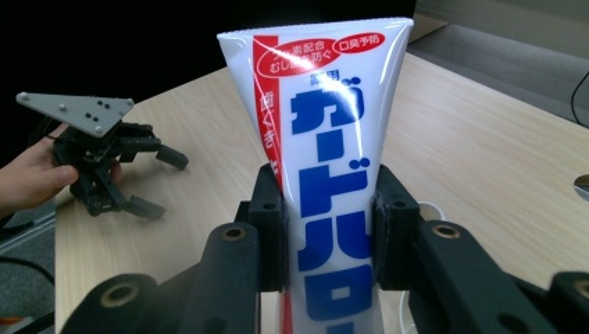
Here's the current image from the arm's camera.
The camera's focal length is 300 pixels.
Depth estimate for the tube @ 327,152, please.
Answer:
~3.3 in
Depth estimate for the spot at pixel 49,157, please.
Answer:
~12.7 in
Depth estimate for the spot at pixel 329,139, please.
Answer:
~3.3 in
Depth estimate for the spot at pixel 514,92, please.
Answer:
~49.1 in
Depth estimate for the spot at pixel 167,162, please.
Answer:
~15.7 in
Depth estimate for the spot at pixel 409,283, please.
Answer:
~3.1 in
